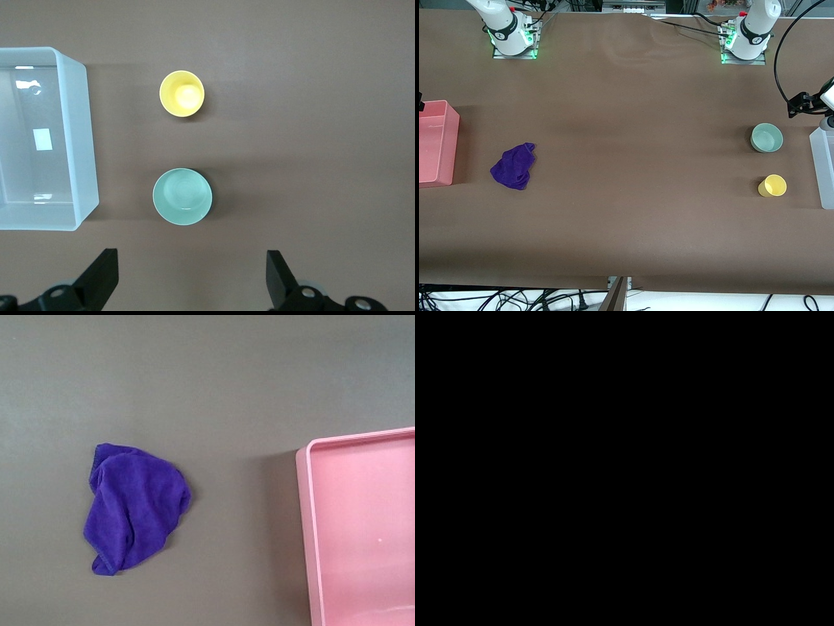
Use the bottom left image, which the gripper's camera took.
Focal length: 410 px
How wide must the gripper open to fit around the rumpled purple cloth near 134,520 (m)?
Probably around 0.125m.
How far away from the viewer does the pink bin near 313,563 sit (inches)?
I'd estimate 21.4in.
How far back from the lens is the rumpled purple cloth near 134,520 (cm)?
The rumpled purple cloth near 134,520 sits about 56.1cm away.
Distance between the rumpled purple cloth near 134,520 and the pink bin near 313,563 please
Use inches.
My estimate is 9.9in.
